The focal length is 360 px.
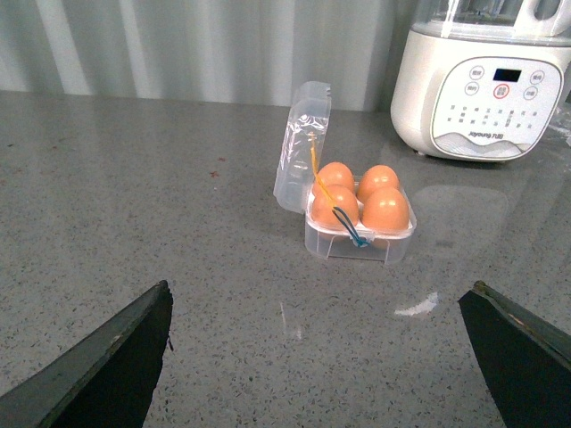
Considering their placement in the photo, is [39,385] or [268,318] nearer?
[39,385]

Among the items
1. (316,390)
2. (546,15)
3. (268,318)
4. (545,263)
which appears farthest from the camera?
(546,15)

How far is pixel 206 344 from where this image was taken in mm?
243

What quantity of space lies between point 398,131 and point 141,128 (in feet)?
1.40

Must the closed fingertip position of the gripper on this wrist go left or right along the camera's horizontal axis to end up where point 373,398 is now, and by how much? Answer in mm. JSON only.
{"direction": "right", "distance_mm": 45}

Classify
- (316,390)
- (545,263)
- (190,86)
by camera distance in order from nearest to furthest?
(316,390) < (545,263) < (190,86)

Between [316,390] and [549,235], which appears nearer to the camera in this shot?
[316,390]

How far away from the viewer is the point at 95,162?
480 mm

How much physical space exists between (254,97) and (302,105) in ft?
1.67

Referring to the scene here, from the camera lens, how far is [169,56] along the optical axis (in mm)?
706

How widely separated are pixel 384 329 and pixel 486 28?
1.363ft

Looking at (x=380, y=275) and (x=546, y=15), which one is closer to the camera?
(x=380, y=275)

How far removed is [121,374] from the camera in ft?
0.24

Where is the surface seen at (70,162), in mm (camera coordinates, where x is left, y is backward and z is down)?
(289, -477, -77)

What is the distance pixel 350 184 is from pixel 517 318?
0.27 metres

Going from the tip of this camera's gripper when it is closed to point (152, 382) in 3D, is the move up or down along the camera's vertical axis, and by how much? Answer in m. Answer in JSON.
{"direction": "down", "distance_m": 0.020}

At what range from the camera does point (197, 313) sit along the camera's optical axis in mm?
266

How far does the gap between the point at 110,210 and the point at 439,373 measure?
343mm

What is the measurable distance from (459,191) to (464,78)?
0.466 feet

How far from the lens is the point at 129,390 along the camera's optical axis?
0.08 m

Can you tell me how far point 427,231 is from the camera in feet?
1.23

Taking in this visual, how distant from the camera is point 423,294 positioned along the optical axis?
293 mm

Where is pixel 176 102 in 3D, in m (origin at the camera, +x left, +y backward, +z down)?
(0.230, -0.753, -0.249)

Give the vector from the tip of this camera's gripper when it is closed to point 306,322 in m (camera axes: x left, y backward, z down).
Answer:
(-0.007, -0.162, 0.055)

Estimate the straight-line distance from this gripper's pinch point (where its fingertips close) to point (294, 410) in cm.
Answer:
13.9

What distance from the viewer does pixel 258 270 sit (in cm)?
30.9

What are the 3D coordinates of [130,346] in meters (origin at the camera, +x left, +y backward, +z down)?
(0.034, -0.077, 0.028)
